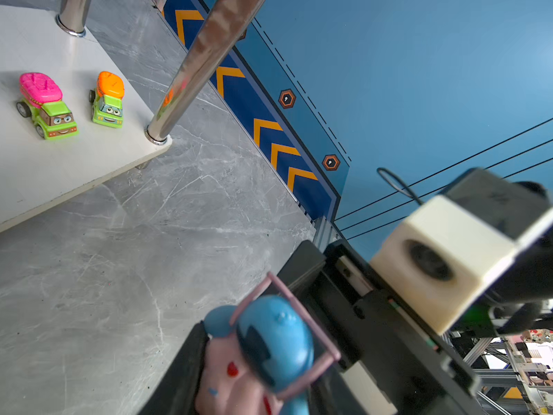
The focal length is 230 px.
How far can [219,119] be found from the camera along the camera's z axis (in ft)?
1.732

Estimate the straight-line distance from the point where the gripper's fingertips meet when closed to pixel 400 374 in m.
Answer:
0.099

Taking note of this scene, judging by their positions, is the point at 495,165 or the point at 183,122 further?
the point at 495,165

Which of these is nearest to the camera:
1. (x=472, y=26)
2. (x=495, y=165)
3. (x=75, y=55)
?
(x=75, y=55)

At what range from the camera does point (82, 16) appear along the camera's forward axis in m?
0.253

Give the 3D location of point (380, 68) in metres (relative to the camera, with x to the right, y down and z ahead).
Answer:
(0.217, -0.278, 0.518)

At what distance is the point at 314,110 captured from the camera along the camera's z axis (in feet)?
1.957

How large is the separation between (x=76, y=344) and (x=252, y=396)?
252mm

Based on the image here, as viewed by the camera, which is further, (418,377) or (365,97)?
(365,97)

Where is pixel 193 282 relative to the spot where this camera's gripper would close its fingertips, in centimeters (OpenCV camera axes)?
(-11.1, 5.3, 23.5)

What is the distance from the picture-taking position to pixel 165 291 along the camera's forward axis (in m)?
0.294

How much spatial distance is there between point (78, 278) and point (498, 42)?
728 mm

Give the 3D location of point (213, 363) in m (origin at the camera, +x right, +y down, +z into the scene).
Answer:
(-0.019, 0.045, 0.070)

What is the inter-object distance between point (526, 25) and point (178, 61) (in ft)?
2.106

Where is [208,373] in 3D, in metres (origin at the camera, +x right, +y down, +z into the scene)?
(-0.020, 0.045, 0.067)

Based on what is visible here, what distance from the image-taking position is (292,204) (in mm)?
622

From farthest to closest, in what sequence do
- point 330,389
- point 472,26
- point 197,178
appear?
point 472,26, point 197,178, point 330,389

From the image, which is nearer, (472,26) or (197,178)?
(197,178)

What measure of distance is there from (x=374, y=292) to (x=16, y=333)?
0.298 metres

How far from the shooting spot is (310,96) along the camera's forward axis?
0.584 metres

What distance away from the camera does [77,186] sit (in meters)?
0.205

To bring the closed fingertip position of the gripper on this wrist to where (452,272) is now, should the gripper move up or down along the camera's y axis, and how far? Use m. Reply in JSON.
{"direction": "up", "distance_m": 0.026}

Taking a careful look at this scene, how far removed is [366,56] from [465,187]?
1.711 feet

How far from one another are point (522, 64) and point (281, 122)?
45.6cm

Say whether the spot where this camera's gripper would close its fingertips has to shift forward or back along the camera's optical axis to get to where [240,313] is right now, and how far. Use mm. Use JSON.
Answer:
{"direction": "back", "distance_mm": 19}

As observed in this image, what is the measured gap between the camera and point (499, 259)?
0.086 m

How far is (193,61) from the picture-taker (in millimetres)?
222
